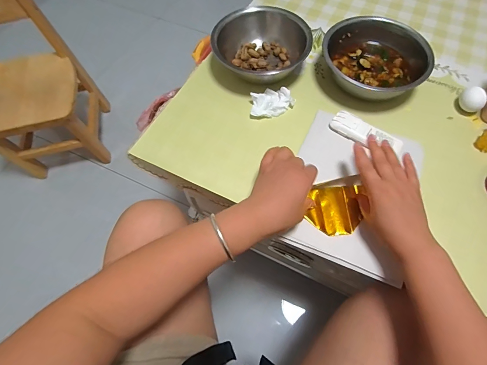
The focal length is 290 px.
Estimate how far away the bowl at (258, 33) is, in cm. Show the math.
Edges: (210, 43), (312, 43)
True size: about 20.3 cm
Apparent size = 312 - 210 = 102 px
Depth = focal length * true size / apparent size = 290 * 20.3 / 102 = 57.7 cm
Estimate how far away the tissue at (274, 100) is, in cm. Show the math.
Edges: (252, 105), (294, 100)
True size: about 8.1 cm
Apparent size = sqrt((294 - 252)^2 + (105 - 100)^2) = 42 px
Depth = focal length * true size / apparent size = 290 * 8.1 / 42 = 55.9 cm
